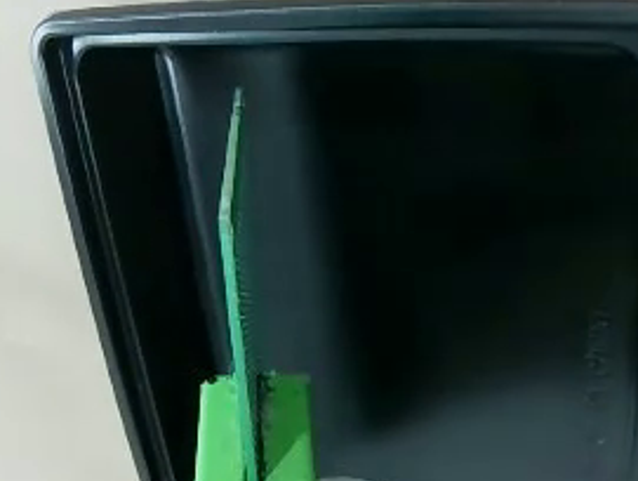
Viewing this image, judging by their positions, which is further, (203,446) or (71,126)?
(71,126)

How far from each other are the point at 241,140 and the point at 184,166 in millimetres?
18

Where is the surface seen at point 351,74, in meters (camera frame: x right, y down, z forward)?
(0.007, -0.034, 0.172)

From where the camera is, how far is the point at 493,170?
0.16 m

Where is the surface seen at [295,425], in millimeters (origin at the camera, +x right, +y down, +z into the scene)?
(-4, 29, 133)

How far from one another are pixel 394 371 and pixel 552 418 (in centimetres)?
3.9

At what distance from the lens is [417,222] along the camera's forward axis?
17.9 cm

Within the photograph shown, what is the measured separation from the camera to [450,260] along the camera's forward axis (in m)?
0.18

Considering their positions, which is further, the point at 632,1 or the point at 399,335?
the point at 399,335

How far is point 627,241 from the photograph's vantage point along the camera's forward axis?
154 millimetres

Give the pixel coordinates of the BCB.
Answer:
(231, 260)

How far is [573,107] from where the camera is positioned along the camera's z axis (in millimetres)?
149

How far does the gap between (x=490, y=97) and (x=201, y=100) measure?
0.07 metres

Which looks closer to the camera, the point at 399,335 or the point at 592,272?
the point at 592,272

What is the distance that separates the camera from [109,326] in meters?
0.20

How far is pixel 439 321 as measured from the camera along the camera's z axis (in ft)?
0.61

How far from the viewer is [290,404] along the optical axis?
13.7cm

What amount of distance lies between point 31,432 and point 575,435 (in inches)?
8.86
